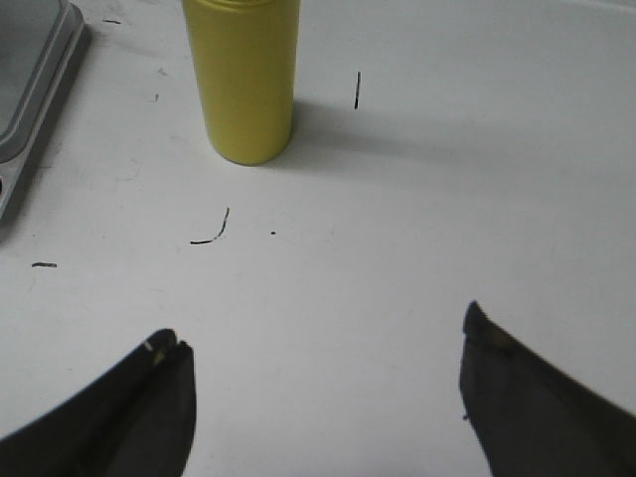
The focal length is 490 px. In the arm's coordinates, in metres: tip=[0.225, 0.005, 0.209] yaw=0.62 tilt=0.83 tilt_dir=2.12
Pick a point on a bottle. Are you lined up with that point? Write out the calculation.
Bottle: at (243, 40)
Where the gripper would land if lowered vertically: (303, 430)
Error right in the picture ≈ -0.035 m
Error up in the picture ≈ 0.177 m
Picture right, in the arm's axes = (cos(yaw), sin(yaw)) = (cos(0.62), sin(0.62)) = (0.814, 0.581)
Picture up, in the arm's axes = (-sin(yaw), cos(yaw)) = (-0.581, 0.814)
Move = error right × picture right + error up × picture up = -0.035 × (0.814, 0.581) + 0.177 × (-0.581, 0.814) = (-0.131, 0.124) m
Target = tip + move = (0.225, 0.005) + (-0.131, 0.124) = (0.094, 0.129) m
Length of the move = √((-0.131)² + 0.124²) = 0.180 m
Lined up (within 0.02 m)? 0.180 ≥ 0.02, so no
